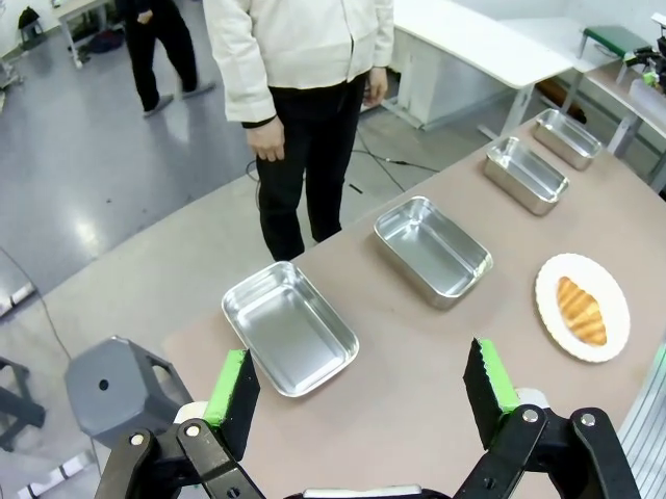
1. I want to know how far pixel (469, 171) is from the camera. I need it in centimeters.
That's 77.5 centimeters.
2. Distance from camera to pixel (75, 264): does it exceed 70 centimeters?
yes
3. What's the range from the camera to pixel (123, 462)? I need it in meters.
That's 0.076 meters.
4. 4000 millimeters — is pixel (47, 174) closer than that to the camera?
yes
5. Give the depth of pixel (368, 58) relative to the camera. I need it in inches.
I'd say 34.1 inches.
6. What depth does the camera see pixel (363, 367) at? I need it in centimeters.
Around 52.7 centimeters.
